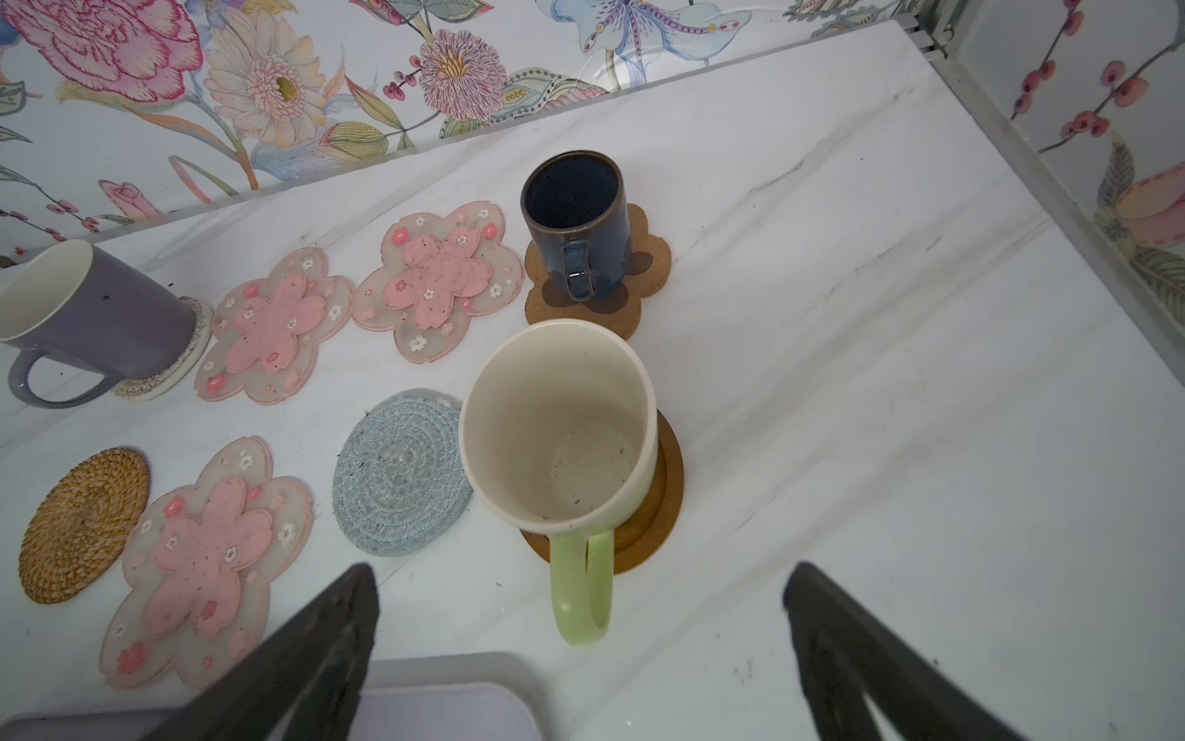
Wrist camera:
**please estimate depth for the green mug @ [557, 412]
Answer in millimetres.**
239

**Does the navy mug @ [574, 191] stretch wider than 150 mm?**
No

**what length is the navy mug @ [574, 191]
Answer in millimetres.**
93

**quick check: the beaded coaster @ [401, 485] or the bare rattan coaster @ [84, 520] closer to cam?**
beaded coaster

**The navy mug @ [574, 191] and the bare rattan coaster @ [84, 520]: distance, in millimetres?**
454

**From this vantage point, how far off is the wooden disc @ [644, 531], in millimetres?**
237

